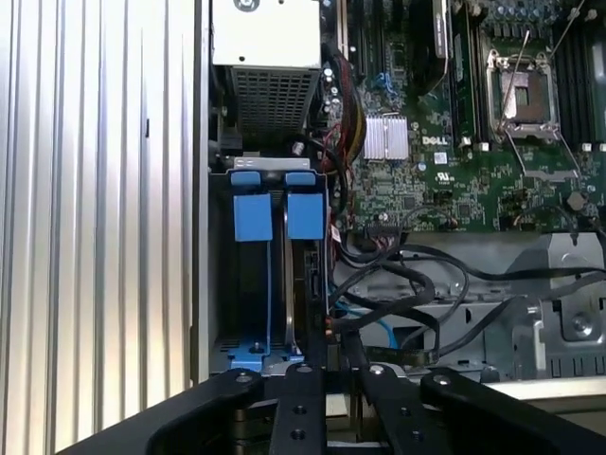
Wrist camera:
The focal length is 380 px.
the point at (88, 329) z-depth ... 0.336 meters.
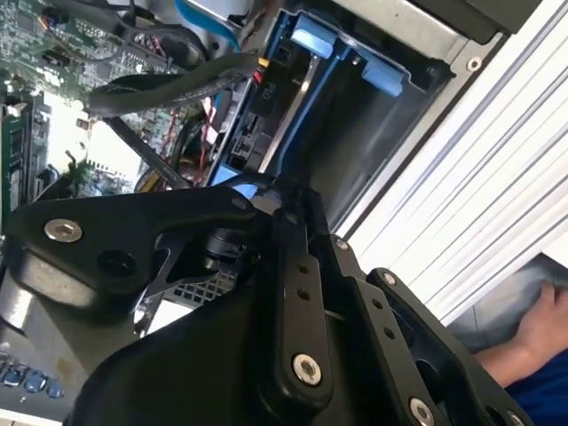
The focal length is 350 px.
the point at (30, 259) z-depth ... 0.066 meters.
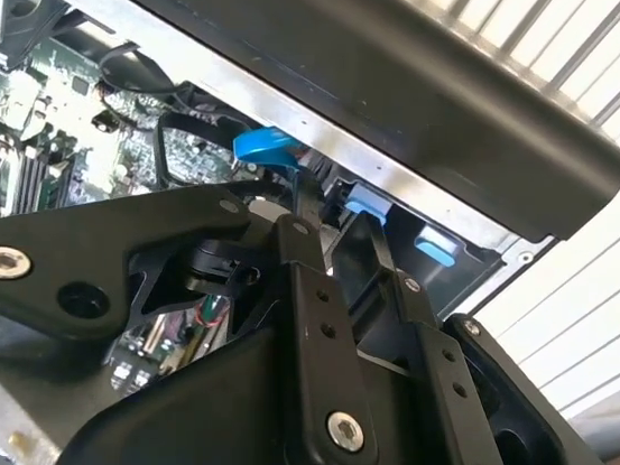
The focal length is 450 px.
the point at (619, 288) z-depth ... 0.344 meters.
